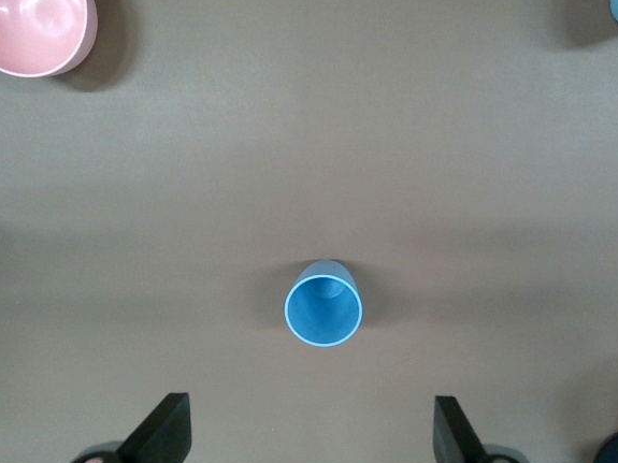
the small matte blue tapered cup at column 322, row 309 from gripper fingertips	13.1 in
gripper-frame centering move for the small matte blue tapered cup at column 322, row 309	left 0.4 in, down 1.7 in
